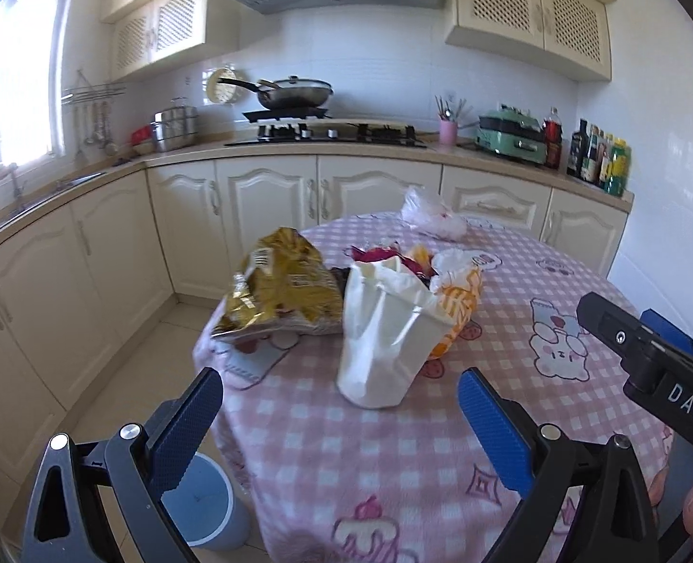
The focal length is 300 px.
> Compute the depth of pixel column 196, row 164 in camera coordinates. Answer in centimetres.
It's roughly 98.7 centimetres from the lens.
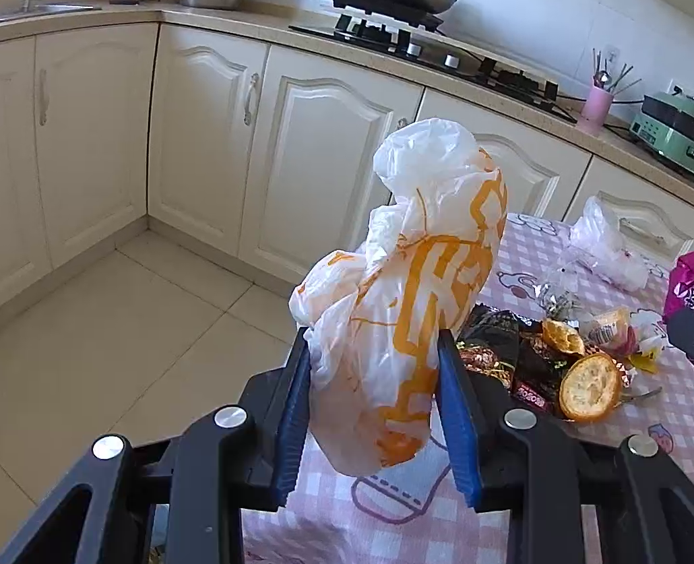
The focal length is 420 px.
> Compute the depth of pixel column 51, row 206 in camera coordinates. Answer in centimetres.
It's roughly 91.6 centimetres from the lens.
